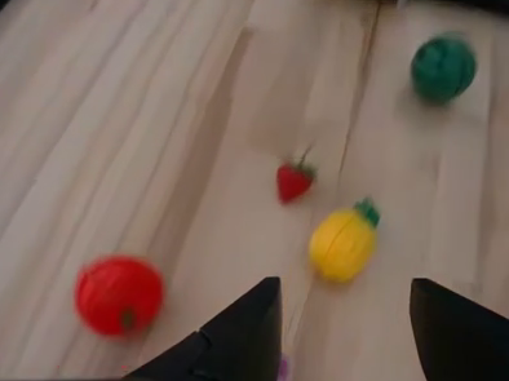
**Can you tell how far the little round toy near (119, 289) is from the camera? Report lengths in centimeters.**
Depth: 27.8 cm.

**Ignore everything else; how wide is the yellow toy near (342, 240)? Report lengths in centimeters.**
Close to 4.5 cm.

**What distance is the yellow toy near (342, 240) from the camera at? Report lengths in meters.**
Roughly 0.315 m.

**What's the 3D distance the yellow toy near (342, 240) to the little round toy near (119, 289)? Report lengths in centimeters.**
15.9 cm

